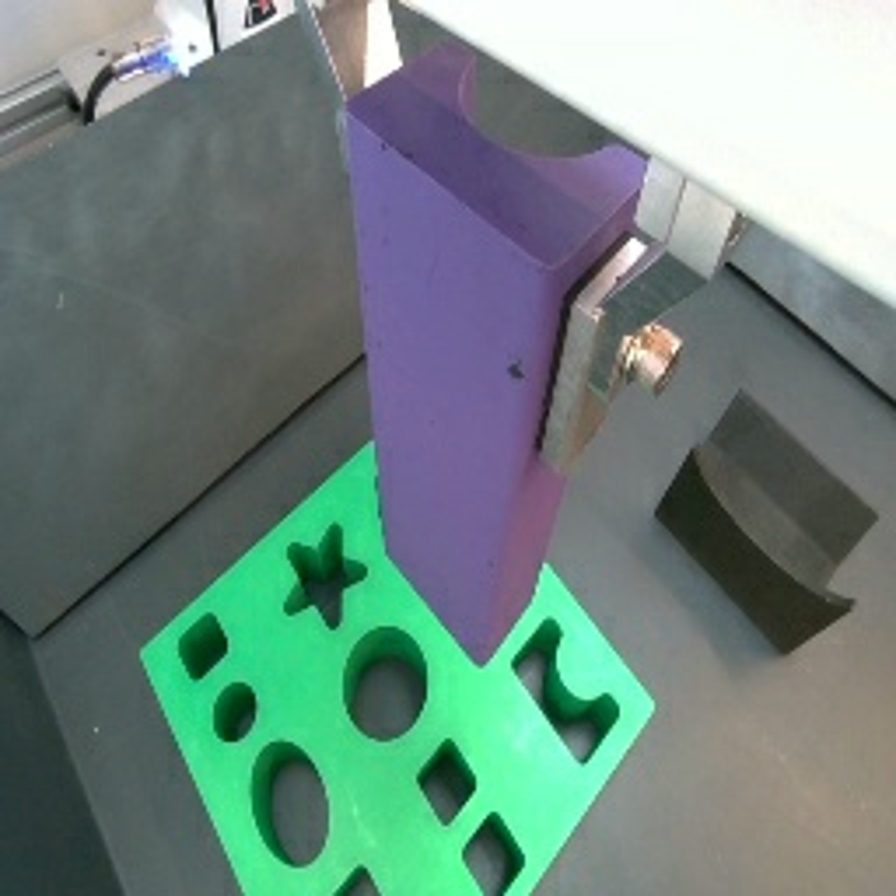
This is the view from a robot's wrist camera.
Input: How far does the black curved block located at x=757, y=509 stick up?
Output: 6.2 cm.
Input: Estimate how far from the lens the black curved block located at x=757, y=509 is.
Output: 43.7 cm.
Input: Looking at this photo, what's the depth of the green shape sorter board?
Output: 31.4 cm.
